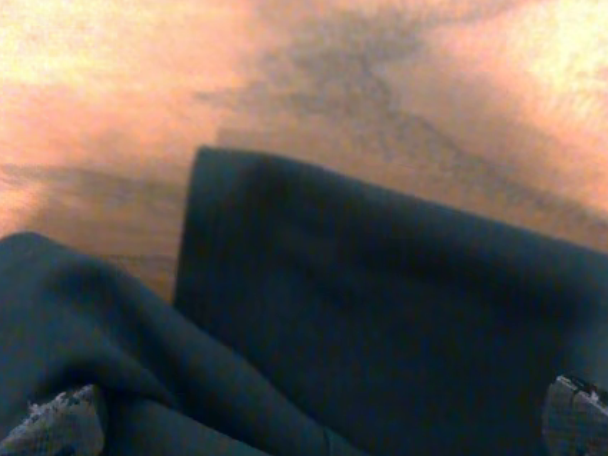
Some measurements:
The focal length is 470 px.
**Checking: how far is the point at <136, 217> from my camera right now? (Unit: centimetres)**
Around 12.5 centimeters

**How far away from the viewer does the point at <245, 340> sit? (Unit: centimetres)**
Around 12.0 centimeters

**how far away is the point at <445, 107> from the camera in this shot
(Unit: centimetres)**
Around 12.7 centimeters

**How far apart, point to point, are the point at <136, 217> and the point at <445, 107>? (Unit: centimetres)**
Around 8.9 centimeters

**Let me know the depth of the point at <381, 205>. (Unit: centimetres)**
Around 12.0 centimeters

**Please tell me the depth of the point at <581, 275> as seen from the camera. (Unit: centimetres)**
Around 11.7 centimeters

